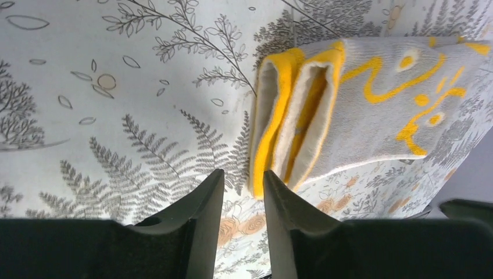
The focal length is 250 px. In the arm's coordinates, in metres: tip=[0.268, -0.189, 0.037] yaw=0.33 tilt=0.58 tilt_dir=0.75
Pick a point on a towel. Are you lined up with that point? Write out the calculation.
Towel: at (360, 95)
Going straight down, the gripper lands at: (221, 148)
Gap right in the picture ≈ 0.105 m
Gap up in the picture ≈ 0.022 m
Picture right, in the arm's axes = (cos(yaw), sin(yaw)) = (cos(0.33), sin(0.33)) = (0.946, 0.324)
Picture up, in the arm's axes = (-sin(yaw), cos(yaw)) = (-0.324, 0.946)
Move = gap right × picture right + gap up × picture up = 0.105 × (0.946, 0.324) + 0.022 × (-0.324, 0.946) = (0.092, 0.055) m
Goal = tip + move = (0.268, -0.189) + (0.092, 0.055) = (0.360, -0.134) m
Distance to move = √(0.092² + 0.055²) = 0.107 m
Lined up (within 0.02 m)? 0.107 ≥ 0.02, so no
